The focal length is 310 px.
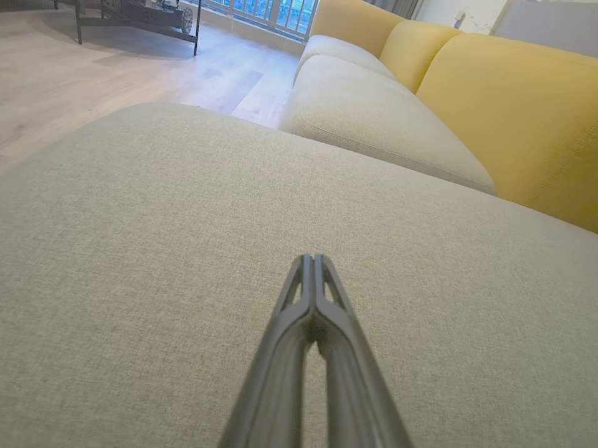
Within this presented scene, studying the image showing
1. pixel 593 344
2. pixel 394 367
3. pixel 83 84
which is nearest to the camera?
pixel 394 367

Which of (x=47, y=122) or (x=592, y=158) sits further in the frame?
(x=47, y=122)

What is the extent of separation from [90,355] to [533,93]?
3.418 ft

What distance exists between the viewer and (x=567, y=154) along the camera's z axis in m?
0.638

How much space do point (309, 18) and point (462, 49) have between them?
9.278ft

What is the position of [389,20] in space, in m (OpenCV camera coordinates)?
(0.728, -1.644, 2.457)

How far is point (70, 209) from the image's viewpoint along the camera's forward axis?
23.6cm

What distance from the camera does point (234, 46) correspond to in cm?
283.8

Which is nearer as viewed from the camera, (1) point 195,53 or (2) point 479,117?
(2) point 479,117

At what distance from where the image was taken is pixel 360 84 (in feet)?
3.458

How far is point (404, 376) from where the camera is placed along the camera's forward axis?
7.92 inches

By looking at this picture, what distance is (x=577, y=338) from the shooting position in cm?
26.9

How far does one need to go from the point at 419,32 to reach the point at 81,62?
1819 mm

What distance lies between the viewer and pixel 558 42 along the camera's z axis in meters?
1.115

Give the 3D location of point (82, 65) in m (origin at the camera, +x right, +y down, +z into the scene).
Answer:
(-1.009, -0.741, 1.445)

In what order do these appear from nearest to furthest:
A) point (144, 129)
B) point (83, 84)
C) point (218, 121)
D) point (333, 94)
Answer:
point (144, 129), point (218, 121), point (333, 94), point (83, 84)

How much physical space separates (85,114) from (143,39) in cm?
135.2

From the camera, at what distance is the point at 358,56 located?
1.881m

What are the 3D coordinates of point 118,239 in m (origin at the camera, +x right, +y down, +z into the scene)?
(-0.130, 0.012, 0.222)

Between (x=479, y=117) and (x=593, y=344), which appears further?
(x=479, y=117)

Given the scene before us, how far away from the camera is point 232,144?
0.387 m

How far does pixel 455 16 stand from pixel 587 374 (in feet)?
8.489

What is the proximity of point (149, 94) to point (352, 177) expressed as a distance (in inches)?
53.26
